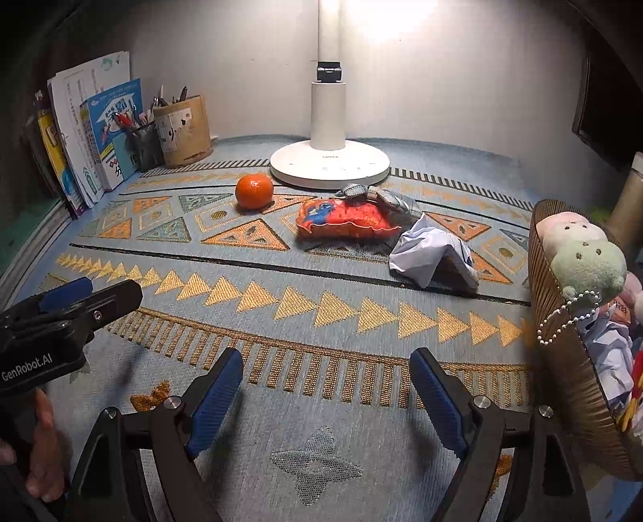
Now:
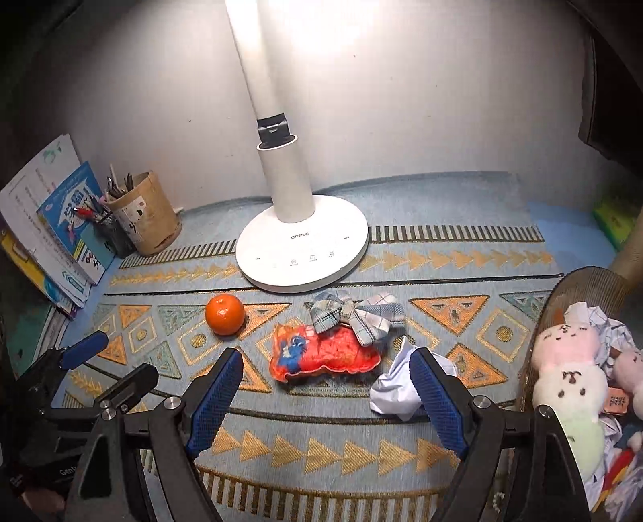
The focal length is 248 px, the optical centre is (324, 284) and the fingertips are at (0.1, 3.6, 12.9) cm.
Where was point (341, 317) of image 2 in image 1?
[368, 193]
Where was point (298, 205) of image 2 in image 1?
[333, 138]
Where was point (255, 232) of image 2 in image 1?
[290, 150]
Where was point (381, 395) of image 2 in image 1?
[402, 253]
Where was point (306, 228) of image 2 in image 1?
[337, 154]
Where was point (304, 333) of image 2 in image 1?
[332, 201]
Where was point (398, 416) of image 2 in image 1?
[417, 281]
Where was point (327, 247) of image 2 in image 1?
[355, 165]
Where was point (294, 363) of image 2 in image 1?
[321, 218]
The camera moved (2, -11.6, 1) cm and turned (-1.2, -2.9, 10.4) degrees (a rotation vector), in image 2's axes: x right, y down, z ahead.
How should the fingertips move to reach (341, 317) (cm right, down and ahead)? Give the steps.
In image 1: (368, 193)
Lens distortion: small
Without the rotation = (368, 193) rotated by (1.2, 2.9, -10.4) degrees = (363, 179)
Shift in y = 179 - 317 = -138 px
Pixels from centre = 179 - 284 = -105 px
Depth = (focal length × move down - pixels from centre × move ahead) / shift = (248 × (-11.6) - (-105) × 1) / (-138) = (-2876.8 - (-105)) / (-138) = -2771.8 / (-138) = 20.1 cm
Right of the camera = (x - centre x) × depth / focal length = (341 - 324) × 20.1 / 248 = 1.4 cm
Down from the camera = (y - centre y) × depth / focal length = (317 - 284) × 20.1 / 248 = 2.7 cm
Offset = (right, down, depth) - fingertips = (1.4, 2.7, 20.1) - (0.1, 3.6, 12.9) = (1.3, -0.9, 7.2) cm
Would the fingertips close on that exact spot? no
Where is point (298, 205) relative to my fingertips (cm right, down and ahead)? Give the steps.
In image 1: (333, 138)
Lens distortion: too large to triangulate
Depth ≈ 28.1 cm
Right of the camera ≈ -3.1 cm
Down from the camera ≈ -9.3 cm
Offset = (right, down, depth) - fingertips = (-3.1, -9.3, 28.1) - (0.1, 3.6, 12.9) = (-3.2, -12.9, 15.2) cm
Would the fingertips close on that exact spot? no
